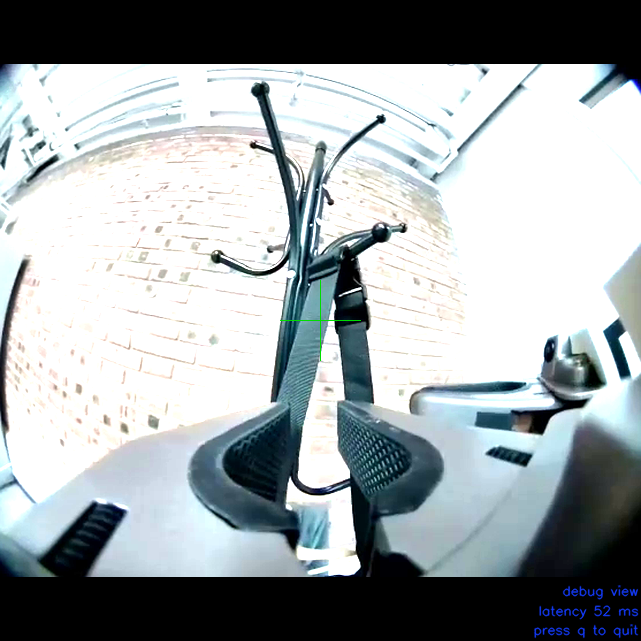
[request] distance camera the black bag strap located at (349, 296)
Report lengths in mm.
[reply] 197
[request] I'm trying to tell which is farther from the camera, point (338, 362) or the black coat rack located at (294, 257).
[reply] point (338, 362)
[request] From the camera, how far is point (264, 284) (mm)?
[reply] 522
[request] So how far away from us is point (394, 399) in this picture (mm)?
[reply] 565
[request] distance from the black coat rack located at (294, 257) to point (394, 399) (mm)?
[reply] 584
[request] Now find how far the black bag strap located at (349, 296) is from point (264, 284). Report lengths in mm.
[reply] 397
